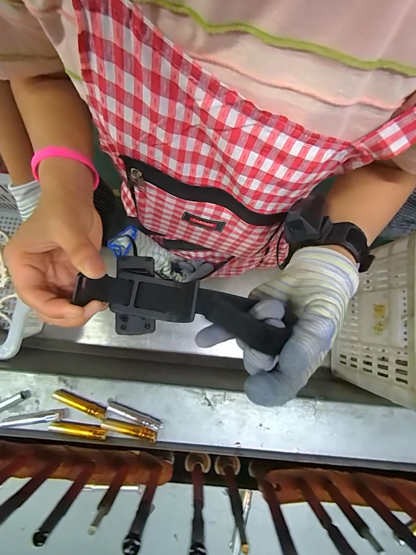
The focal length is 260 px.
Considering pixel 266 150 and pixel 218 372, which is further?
pixel 218 372

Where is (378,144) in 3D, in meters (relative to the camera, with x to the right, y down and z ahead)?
(0.133, -0.104, 0.202)

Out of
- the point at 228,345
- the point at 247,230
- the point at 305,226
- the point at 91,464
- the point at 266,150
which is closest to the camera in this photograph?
the point at 266,150

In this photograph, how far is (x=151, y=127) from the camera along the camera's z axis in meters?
0.218

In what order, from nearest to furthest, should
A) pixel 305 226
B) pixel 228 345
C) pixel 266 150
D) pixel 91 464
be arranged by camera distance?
pixel 266 150
pixel 305 226
pixel 91 464
pixel 228 345

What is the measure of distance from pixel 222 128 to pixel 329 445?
49.0cm

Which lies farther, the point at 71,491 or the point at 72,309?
the point at 71,491

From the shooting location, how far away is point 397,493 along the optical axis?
1.290 ft

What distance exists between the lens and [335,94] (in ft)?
0.560

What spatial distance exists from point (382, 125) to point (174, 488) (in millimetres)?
534

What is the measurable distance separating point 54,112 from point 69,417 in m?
0.429

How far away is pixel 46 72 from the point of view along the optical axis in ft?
0.868

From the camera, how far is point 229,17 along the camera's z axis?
15.4 cm

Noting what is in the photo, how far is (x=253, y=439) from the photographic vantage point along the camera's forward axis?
430 millimetres

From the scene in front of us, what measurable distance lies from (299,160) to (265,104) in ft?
0.175

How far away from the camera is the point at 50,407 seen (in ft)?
1.387

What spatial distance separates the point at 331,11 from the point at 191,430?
0.495 metres

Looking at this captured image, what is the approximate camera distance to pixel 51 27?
0.592 feet

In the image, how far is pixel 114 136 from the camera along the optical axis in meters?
0.231

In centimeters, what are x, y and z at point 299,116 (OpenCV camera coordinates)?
(6.7, -11.8, 18.9)

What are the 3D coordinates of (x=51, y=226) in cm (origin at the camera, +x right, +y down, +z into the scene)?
(-12.4, -4.0, 20.5)

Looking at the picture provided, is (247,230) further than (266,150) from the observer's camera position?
Yes

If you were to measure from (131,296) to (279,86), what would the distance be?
0.189 m
